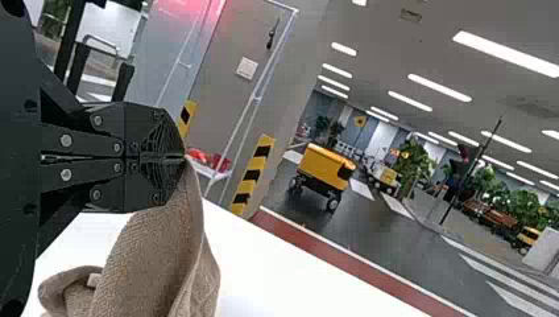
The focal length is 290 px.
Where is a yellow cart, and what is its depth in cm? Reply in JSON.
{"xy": [324, 169], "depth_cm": 392.9}
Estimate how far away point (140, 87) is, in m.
2.13
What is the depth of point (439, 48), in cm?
398.5
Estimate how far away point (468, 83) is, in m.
4.79
